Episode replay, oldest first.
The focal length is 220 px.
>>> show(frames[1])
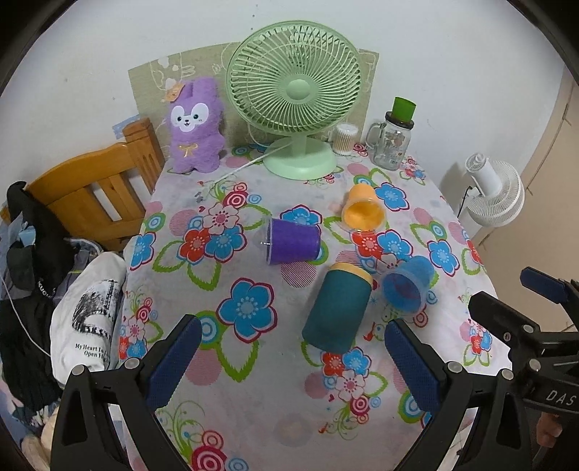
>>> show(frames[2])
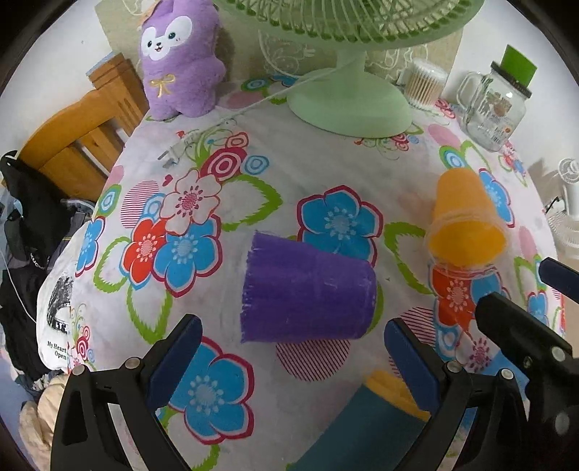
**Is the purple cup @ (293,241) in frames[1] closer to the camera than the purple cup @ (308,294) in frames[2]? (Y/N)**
N

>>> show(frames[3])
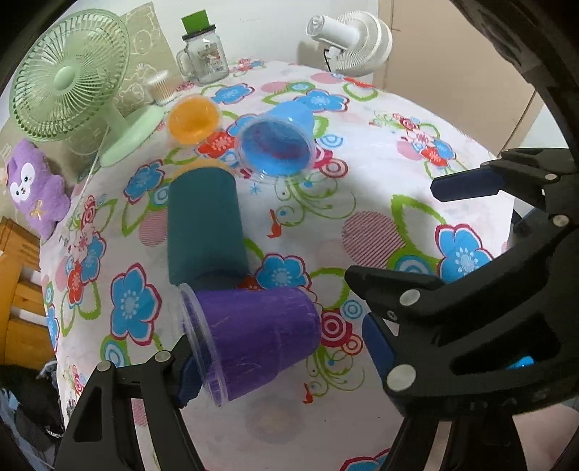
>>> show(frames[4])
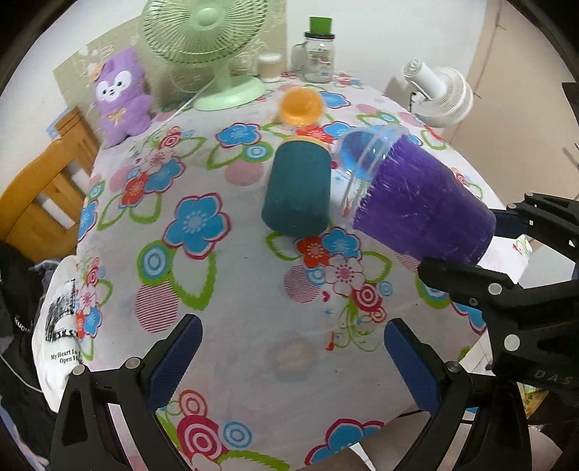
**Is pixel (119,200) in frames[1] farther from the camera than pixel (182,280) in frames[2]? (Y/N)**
Y

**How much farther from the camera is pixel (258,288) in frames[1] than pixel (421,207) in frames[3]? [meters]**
0.126

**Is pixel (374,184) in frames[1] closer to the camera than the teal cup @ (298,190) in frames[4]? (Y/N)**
N

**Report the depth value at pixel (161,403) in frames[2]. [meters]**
0.061

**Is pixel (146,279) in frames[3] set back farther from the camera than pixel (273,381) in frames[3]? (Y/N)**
Y

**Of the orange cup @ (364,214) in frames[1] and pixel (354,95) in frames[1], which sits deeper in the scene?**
orange cup @ (364,214) in frames[1]

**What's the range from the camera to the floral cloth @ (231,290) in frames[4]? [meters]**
0.211

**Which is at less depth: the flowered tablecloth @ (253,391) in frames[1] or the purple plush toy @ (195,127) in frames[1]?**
flowered tablecloth

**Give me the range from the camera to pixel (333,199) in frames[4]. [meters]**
0.261

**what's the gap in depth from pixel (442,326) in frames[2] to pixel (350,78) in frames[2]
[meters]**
0.056

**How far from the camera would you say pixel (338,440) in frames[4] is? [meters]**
0.144

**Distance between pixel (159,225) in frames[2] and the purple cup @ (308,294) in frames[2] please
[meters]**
0.177

